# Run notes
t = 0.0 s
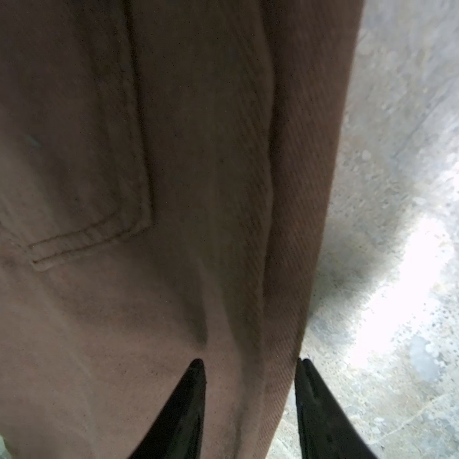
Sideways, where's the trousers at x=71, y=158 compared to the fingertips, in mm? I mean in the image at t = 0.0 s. 53 millimetres left
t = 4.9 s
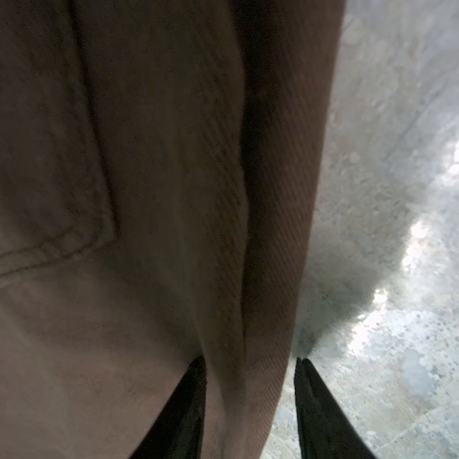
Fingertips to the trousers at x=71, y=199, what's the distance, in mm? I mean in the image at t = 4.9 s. 78 millimetres
